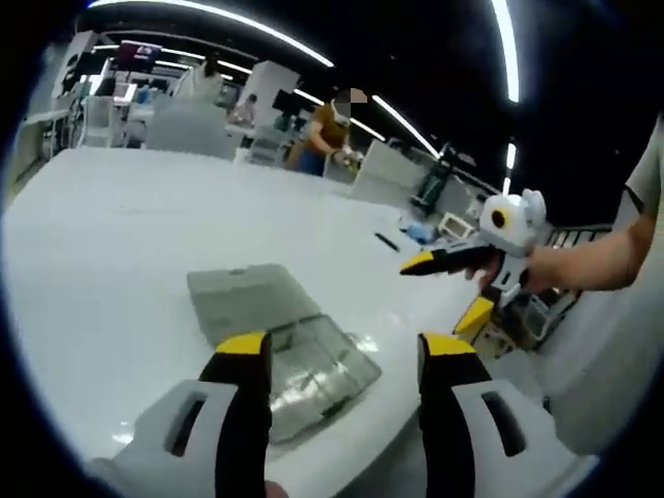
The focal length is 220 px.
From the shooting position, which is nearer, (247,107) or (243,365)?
(243,365)

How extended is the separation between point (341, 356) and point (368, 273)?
31.6 centimetres

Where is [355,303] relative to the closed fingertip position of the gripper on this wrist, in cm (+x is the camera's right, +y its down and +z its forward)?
(2.9, 7.3, 29.6)

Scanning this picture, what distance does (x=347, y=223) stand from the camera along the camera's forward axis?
2.698ft

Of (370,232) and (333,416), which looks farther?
(370,232)

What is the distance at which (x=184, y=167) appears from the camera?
637 millimetres

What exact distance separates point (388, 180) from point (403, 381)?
1.314m

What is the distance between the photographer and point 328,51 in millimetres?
3201

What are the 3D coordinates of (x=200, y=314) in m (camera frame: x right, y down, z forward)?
(-0.163, 0.086, 0.206)

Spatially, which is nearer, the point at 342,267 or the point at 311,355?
the point at 311,355

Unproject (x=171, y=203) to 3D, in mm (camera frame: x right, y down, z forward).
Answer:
(-419, -91, 416)

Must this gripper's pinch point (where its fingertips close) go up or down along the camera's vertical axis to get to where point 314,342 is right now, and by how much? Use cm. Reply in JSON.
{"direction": "down", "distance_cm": 7.3}

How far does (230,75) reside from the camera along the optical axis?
349.2cm

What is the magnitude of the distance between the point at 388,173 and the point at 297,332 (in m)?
1.312

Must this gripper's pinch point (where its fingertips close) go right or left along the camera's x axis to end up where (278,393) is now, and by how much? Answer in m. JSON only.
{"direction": "left", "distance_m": 0.067}

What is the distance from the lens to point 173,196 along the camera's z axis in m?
0.447

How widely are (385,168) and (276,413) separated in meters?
1.362

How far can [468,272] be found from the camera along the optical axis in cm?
28.2

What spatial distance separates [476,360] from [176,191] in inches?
26.81

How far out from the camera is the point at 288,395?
190 mm

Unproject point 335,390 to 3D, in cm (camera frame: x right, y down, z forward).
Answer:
(-0.7, 16.0, 19.6)

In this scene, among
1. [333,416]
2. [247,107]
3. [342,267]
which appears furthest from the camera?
[247,107]

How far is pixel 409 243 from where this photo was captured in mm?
957

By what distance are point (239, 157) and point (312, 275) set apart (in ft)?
2.617

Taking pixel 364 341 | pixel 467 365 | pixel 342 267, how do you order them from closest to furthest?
pixel 467 365 < pixel 364 341 < pixel 342 267

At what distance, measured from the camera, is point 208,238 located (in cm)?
38.7

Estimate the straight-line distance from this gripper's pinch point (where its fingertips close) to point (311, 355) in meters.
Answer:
0.142
